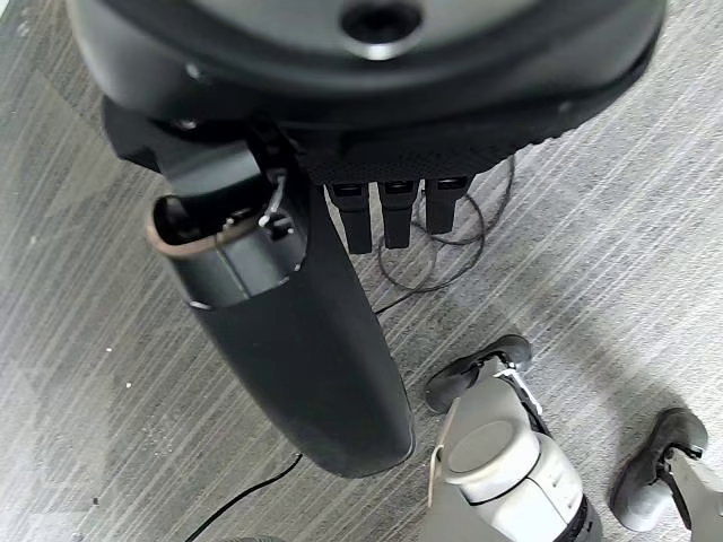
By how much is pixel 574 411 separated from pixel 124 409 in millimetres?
930

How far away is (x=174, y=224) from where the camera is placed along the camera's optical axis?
6.6cm

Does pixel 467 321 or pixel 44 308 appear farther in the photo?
pixel 44 308

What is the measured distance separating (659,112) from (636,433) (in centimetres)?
48.7

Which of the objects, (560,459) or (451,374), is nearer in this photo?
(560,459)

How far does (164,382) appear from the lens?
30.11 inches

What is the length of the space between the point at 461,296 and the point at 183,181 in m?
0.565

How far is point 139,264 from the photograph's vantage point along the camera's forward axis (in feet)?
2.531

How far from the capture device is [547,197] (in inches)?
21.49

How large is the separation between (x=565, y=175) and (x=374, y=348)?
23.02 inches

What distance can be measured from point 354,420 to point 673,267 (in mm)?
629

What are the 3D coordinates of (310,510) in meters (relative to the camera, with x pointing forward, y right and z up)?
(0.674, -0.096, -0.452)

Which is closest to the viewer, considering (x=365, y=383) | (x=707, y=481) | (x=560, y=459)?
(x=365, y=383)

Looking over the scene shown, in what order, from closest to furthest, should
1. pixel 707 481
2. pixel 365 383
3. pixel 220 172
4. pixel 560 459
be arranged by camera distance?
1. pixel 220 172
2. pixel 365 383
3. pixel 560 459
4. pixel 707 481

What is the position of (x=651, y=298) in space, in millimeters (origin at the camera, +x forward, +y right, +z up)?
(511, 441, -25)

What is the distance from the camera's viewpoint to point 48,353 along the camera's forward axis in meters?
0.855

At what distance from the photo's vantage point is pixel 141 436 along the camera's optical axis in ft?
2.582

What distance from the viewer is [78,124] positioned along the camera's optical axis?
0.809 meters

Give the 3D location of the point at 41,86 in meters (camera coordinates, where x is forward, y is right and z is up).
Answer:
(0.841, -0.795, 0.492)

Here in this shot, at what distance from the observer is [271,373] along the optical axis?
7.7 centimetres

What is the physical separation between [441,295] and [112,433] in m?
0.831

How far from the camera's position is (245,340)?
0.072 m
